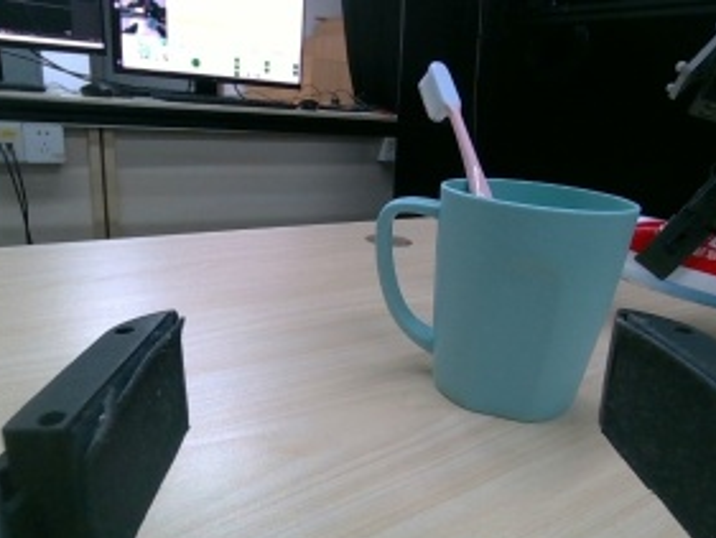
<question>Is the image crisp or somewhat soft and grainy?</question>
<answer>Somewhat soft and grainy</answer>
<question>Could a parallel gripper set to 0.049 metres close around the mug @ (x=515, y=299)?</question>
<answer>nope</answer>
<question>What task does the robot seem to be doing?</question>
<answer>Handling a toothbrush and a cup</answer>
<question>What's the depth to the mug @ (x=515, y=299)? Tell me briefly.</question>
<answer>Approximately 0.233 metres.</answer>
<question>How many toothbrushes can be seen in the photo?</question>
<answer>There is one toothbrush.</answer>
